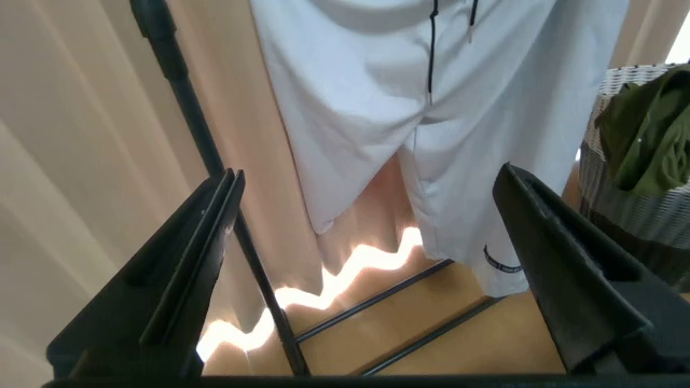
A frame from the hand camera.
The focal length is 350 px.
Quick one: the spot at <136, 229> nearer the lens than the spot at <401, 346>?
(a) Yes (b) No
(a)

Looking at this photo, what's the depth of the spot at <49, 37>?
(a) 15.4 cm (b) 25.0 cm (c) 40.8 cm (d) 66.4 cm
(c)

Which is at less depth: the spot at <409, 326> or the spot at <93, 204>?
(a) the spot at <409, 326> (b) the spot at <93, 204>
(b)

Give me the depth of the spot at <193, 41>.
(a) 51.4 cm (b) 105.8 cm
(a)

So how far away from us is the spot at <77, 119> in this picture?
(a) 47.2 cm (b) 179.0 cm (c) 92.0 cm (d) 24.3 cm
(a)

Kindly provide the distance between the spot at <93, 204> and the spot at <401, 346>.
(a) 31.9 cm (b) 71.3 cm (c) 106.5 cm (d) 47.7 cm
(b)

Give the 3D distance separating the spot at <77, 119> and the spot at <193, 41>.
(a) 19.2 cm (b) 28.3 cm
(a)

